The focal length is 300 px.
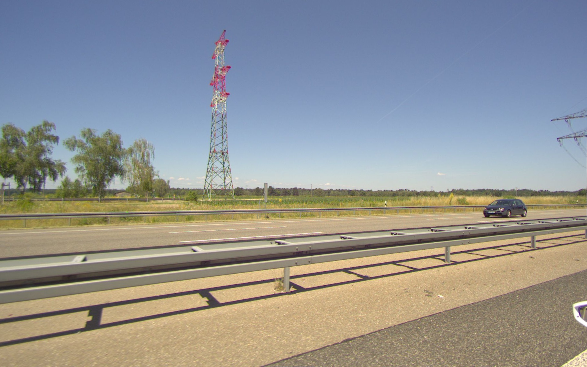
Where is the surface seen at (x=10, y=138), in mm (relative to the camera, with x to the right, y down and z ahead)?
(-31070, -4967, 32769)

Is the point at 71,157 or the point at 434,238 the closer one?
the point at 434,238

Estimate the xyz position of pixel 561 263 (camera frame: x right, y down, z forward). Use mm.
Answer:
(5581, 1572, 6317)

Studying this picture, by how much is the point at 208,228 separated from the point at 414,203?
25378mm

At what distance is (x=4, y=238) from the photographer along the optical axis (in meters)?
11.0

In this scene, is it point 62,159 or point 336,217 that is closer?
point 336,217

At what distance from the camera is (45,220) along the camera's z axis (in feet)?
62.9

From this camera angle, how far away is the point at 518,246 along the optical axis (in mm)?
8354

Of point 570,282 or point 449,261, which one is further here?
point 449,261

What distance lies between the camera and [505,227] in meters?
7.17

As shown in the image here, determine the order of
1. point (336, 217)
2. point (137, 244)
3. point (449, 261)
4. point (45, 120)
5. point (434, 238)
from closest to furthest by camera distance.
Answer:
point (434, 238)
point (449, 261)
point (137, 244)
point (336, 217)
point (45, 120)

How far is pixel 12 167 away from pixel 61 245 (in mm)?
24320

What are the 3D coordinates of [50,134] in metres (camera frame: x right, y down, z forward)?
(-28.66, -5.77, 35.24)

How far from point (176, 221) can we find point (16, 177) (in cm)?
2551

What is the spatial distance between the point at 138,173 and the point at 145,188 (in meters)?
4.28

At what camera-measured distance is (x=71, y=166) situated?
4262 cm

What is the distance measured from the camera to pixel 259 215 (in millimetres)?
26073

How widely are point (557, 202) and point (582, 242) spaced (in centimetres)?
5585

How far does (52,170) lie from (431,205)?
4382 cm

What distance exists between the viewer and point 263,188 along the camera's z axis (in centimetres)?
2507

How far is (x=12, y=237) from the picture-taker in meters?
11.6

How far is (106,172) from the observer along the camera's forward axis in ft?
140

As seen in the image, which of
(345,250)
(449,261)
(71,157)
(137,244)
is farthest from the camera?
(71,157)
